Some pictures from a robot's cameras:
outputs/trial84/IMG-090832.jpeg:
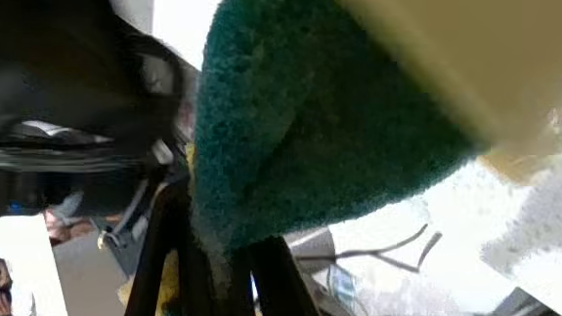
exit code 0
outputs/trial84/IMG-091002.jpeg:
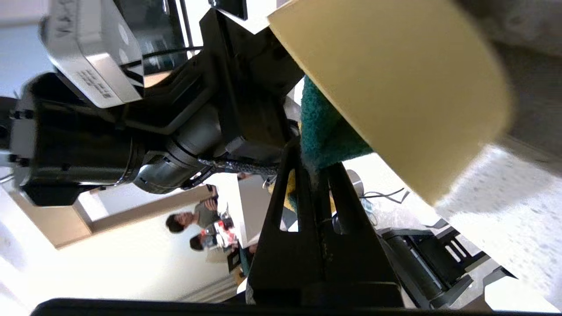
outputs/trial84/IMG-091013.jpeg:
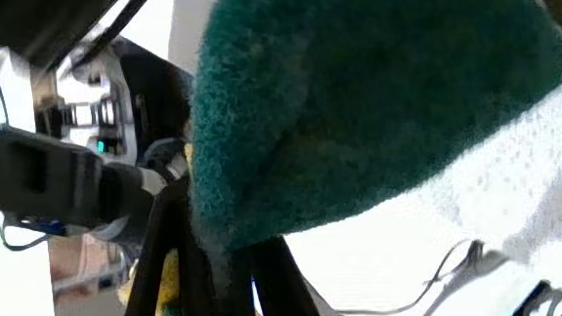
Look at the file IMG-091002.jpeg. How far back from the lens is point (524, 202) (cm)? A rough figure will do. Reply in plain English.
The range from the camera to point (524, 202) is 21cm.

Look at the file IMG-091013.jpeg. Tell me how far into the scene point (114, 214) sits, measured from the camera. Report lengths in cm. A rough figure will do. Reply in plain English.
Point (114, 214) lies at roughly 61cm from the camera.

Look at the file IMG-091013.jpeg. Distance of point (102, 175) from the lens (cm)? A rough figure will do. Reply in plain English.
Point (102, 175) has a depth from the camera of 60cm.

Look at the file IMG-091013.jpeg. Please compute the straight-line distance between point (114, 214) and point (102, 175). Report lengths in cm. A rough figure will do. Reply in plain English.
The direct distance between point (114, 214) and point (102, 175) works out to 4cm.

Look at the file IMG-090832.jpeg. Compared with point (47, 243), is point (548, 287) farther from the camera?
No

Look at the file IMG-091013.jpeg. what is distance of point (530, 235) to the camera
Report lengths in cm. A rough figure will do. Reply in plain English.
The distance from the camera to point (530, 235) is 36cm.

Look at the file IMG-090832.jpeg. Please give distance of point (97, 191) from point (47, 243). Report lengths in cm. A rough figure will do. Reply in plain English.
Measured point to point, point (97, 191) and point (47, 243) are 95cm apart.

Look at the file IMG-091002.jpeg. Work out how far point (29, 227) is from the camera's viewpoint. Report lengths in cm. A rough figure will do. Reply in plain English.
Relative to the camera, point (29, 227) sits at a depth of 288cm.

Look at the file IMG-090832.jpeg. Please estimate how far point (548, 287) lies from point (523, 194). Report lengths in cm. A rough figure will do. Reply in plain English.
The distance of point (548, 287) from point (523, 194) is about 4cm.

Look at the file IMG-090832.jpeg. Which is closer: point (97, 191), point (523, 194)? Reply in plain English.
Comparing how far point (97, 191) and point (523, 194) are from the camera, the nearer is point (523, 194).

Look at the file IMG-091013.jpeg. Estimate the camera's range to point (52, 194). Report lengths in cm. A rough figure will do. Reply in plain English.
The scene depth at point (52, 194) is 53cm.

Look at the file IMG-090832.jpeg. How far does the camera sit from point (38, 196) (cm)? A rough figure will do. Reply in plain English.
The camera is separated from point (38, 196) by 52cm.

